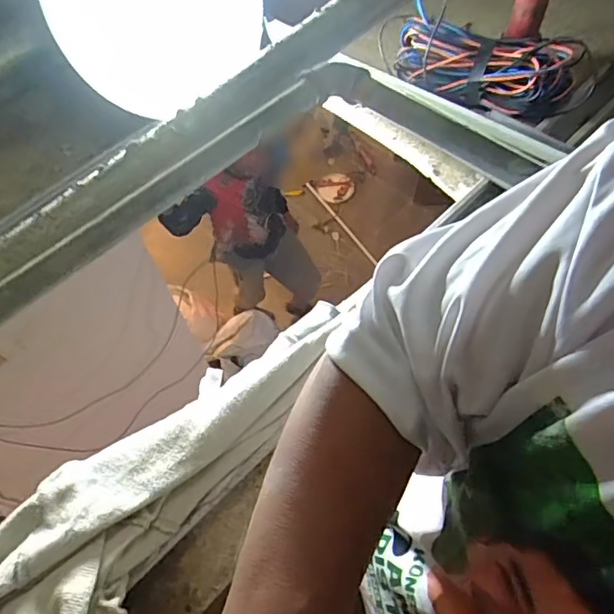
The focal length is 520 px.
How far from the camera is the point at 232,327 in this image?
2621 mm

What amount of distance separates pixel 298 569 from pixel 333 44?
0.451 m

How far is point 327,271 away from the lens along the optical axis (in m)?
2.829

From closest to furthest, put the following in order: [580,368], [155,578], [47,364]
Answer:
[580,368] < [155,578] < [47,364]

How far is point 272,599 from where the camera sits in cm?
23.4

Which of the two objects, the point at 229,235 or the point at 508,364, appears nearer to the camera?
the point at 508,364

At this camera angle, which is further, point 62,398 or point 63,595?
point 62,398

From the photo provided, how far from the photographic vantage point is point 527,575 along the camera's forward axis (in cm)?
22.7

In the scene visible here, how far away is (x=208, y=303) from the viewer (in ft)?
9.074

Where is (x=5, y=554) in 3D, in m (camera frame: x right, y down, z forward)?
(-0.242, 0.198, 0.423)

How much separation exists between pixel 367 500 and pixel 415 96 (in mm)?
598

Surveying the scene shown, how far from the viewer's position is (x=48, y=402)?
3.939 ft

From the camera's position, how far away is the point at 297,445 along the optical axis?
287 millimetres

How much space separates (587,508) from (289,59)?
416 mm

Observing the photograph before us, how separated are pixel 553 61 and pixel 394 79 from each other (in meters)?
0.203

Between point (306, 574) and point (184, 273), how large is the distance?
7.799 feet

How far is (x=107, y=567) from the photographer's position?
1.403ft

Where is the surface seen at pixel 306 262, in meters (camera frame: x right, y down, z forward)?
(-0.004, -0.235, 2.749)

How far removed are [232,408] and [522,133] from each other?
1.597 feet

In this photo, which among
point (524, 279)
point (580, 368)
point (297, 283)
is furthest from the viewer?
point (297, 283)

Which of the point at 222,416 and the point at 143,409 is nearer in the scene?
the point at 222,416

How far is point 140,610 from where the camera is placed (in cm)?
45.5

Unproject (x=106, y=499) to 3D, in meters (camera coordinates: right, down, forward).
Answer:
(-0.170, 0.163, 0.446)
